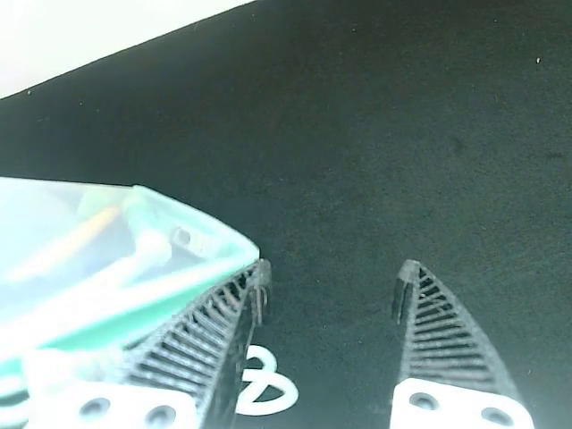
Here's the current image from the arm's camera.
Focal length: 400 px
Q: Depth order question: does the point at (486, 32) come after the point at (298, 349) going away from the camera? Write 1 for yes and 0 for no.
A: 1
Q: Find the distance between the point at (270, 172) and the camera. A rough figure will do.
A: 32 centimeters
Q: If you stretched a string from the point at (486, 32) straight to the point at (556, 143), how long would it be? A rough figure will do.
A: 11 centimeters
